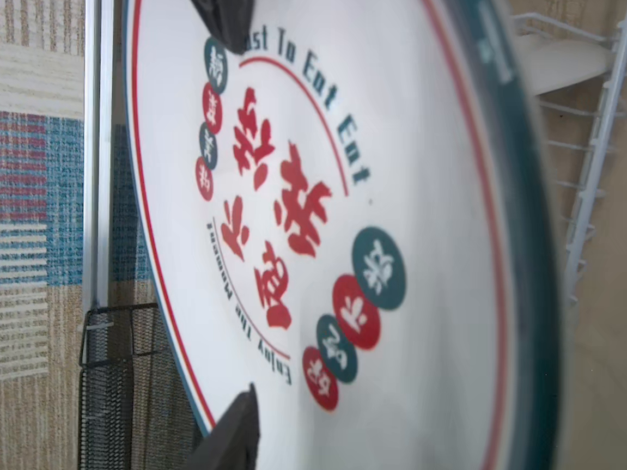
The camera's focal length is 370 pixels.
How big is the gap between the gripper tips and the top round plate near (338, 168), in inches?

2.3

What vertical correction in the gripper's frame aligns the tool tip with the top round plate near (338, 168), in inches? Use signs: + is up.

2.2

